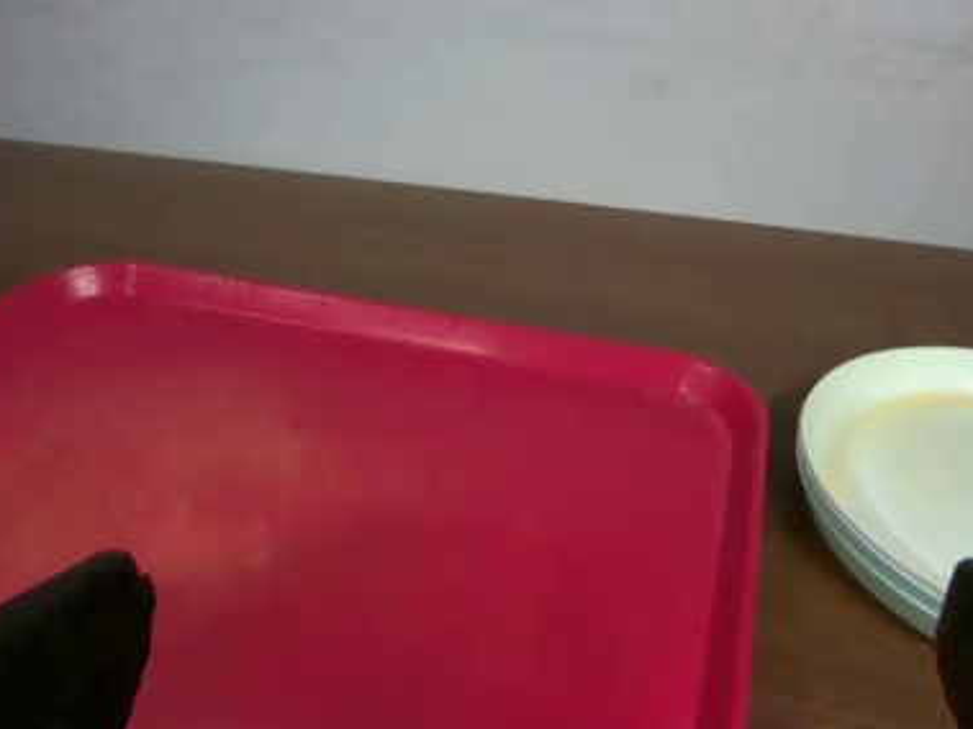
### Ignoring left-right and up-down, how far ahead of the fingers along the gripper's pointing direction is the tray @ (430, 501)? Give it in cm. Use a full sentence.
Moving straight along its axis, the tool tip reaches the level of the tray @ (430, 501) after 21.0 cm.

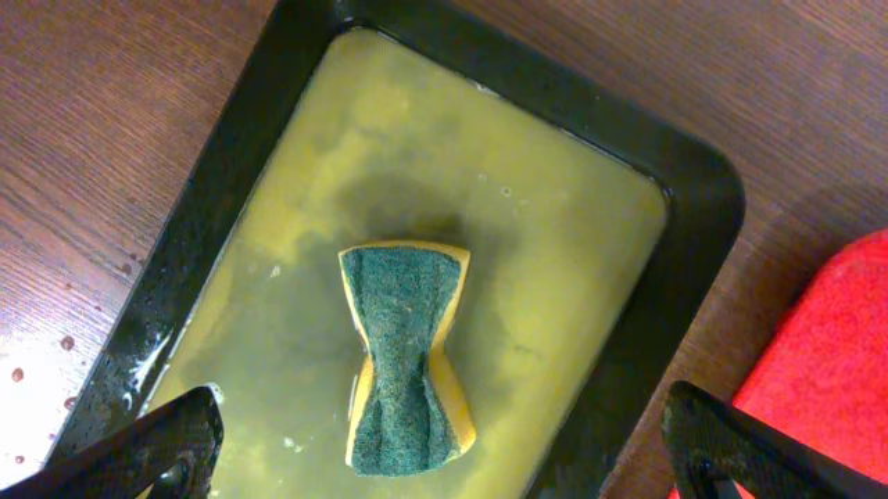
### Ignoring left-right and up-down, how far ahead of the fingers along the gripper's pointing direction is the sponge @ (411, 430)? Give it in cm. Use a full sentence.
Moving straight along its axis, the tool tip reaches the level of the sponge @ (411, 430) after 5.9 cm.

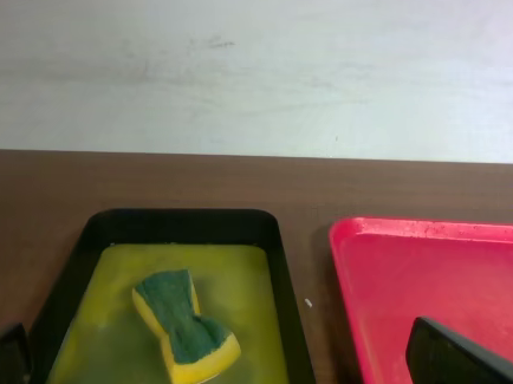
### Ignoring left-right and up-down, how far ahead of the fingers along the gripper's pointing direction is the green-and-yellow scouring sponge @ (201, 351)? Give it in cm. Use a full sentence.
Moving straight along its axis, the tool tip reaches the level of the green-and-yellow scouring sponge @ (201, 351) after 11.8 cm.

